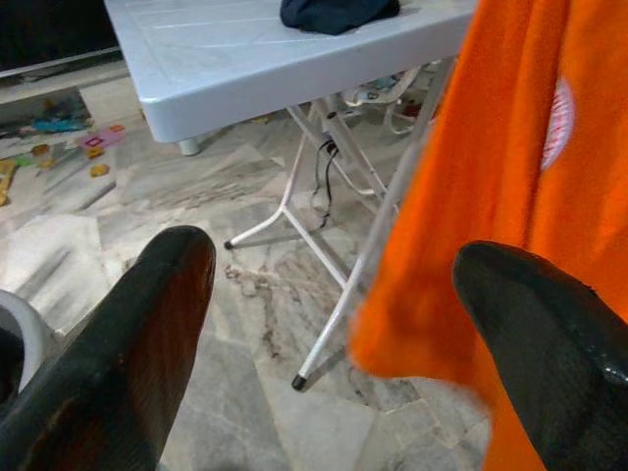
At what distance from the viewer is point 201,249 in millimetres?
89

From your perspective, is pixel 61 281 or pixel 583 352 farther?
pixel 61 281

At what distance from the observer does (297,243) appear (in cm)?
125.5

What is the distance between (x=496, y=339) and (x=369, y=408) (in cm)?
85.3

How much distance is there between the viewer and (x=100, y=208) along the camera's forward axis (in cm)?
154.6

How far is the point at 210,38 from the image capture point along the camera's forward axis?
0.474 m

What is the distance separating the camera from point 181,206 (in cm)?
149.5

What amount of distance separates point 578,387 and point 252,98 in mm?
347

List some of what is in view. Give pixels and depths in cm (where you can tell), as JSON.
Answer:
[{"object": "thin leg", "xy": [348, 292], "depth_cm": 91.6}, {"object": "shirt", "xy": [509, 196]}]

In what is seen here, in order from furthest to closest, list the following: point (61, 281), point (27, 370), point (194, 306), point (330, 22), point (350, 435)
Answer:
point (61, 281) > point (350, 435) > point (330, 22) > point (27, 370) > point (194, 306)

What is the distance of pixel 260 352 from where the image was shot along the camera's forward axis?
3.218ft

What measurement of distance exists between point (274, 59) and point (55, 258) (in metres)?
1.316

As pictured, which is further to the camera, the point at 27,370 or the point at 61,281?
the point at 61,281

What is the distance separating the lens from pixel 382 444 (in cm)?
81.0

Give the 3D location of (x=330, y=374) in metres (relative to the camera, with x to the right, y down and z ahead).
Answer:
(0.031, 0.321, 0.921)

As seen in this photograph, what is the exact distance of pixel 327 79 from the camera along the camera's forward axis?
385mm

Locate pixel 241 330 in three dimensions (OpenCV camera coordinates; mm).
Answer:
(-195, 246, 1036)

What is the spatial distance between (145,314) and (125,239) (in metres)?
1.464
